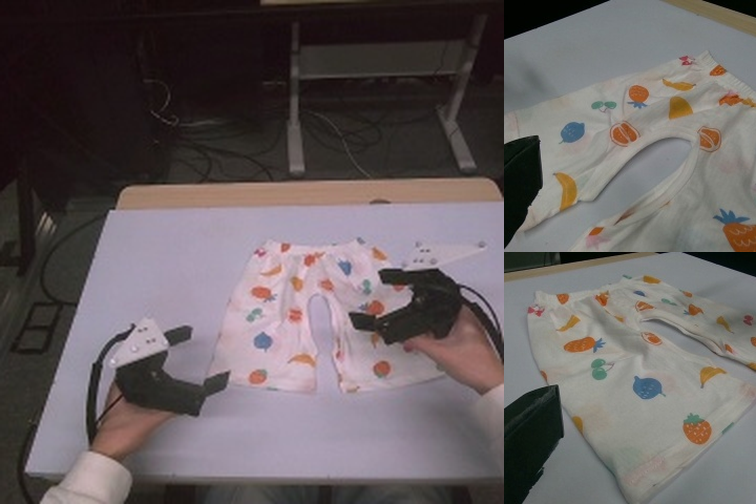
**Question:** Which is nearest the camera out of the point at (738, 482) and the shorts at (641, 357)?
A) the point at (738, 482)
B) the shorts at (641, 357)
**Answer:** A) the point at (738, 482)

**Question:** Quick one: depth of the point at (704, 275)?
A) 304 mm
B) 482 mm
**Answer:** B) 482 mm

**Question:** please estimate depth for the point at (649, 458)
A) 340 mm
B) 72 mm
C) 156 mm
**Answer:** C) 156 mm

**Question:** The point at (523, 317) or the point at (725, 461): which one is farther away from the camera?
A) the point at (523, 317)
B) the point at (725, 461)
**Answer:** A) the point at (523, 317)

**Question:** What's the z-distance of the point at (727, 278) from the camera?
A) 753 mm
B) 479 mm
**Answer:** B) 479 mm

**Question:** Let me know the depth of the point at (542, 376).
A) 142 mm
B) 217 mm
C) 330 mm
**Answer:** B) 217 mm

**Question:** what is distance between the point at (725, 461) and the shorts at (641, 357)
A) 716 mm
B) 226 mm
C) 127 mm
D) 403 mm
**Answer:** C) 127 mm

